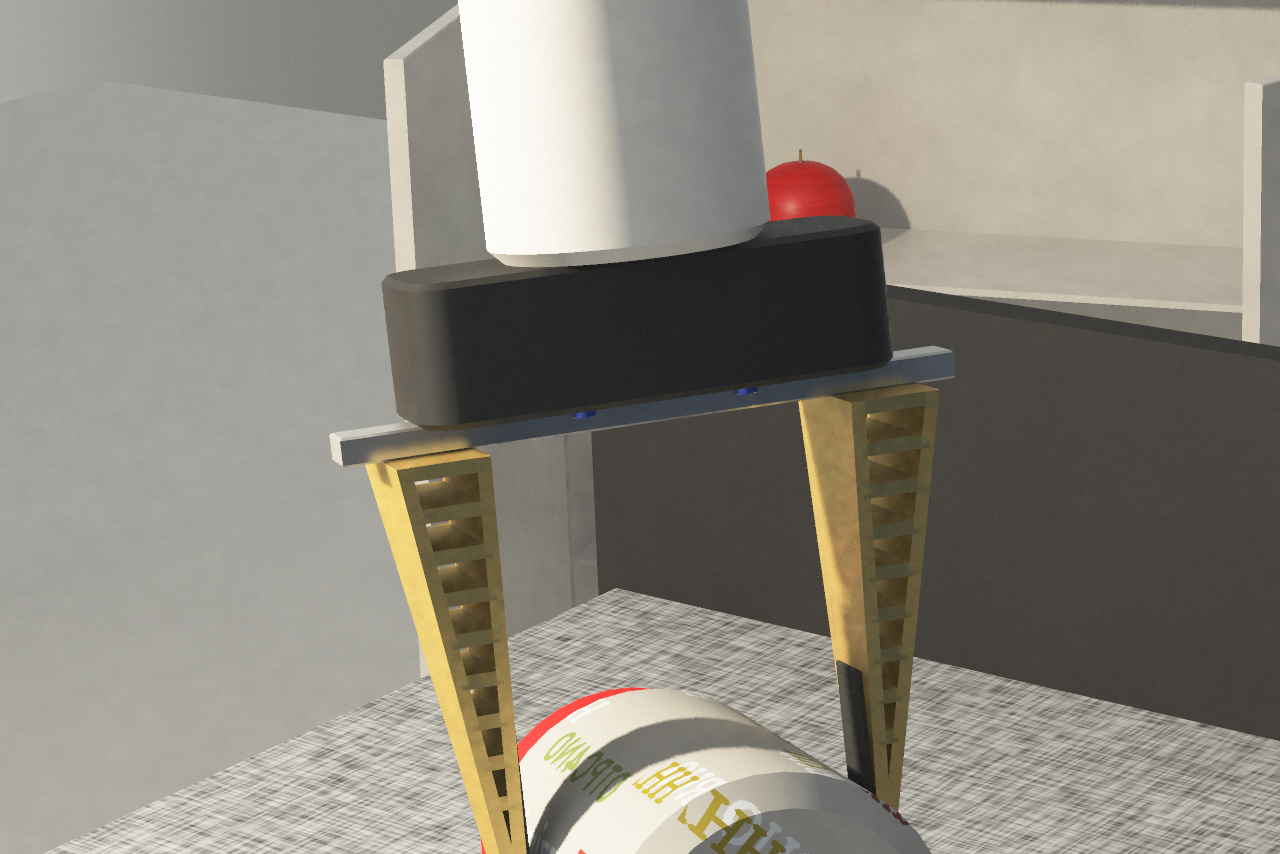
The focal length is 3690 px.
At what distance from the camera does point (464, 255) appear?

Approx. 2.64 meters.

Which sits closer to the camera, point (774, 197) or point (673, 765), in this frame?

Point (673, 765).

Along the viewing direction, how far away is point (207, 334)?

Approx. 5.54 meters.

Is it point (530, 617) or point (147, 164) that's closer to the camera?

Point (530, 617).

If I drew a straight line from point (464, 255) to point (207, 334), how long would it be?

Approx. 2.95 meters.

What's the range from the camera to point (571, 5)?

Approx. 0.72 meters.

